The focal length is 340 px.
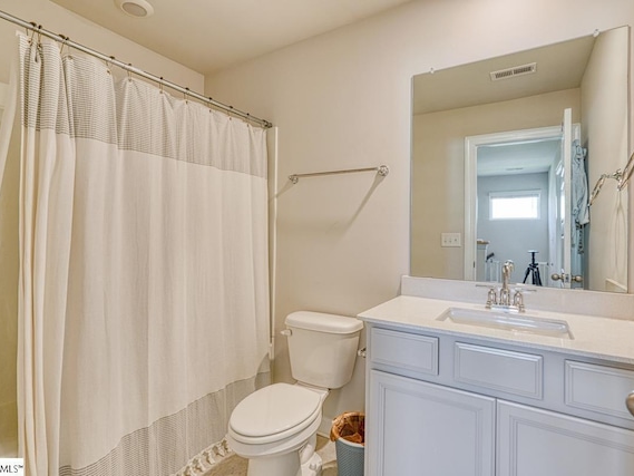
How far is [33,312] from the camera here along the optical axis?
125 centimetres

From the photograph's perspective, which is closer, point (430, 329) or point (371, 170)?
point (430, 329)

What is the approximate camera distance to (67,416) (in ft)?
4.51

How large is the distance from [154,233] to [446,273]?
1.44 meters

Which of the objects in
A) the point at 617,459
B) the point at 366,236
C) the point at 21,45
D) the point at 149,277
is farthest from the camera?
the point at 366,236

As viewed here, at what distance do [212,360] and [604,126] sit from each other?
2.17 metres

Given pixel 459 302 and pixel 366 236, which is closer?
pixel 459 302

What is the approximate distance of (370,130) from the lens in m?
1.90

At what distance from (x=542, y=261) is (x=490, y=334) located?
616mm

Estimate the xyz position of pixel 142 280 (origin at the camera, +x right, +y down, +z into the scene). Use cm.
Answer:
(-81, 20, 159)

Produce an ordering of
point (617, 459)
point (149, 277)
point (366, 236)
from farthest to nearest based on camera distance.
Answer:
point (366, 236) > point (149, 277) > point (617, 459)

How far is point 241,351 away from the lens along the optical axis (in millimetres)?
2045

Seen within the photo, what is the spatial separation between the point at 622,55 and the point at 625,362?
1212 millimetres

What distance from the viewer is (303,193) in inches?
85.2

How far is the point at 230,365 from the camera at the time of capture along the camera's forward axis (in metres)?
1.99

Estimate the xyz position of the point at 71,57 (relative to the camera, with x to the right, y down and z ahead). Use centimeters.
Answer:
(-97, -72, 137)

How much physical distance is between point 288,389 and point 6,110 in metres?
1.60

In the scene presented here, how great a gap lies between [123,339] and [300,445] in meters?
0.89

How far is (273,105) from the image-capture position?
2.29m

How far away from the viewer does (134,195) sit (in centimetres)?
158

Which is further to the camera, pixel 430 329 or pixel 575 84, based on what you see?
pixel 575 84

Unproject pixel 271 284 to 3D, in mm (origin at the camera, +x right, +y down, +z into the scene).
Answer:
(-304, 314, 2286)

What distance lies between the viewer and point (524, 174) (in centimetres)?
154
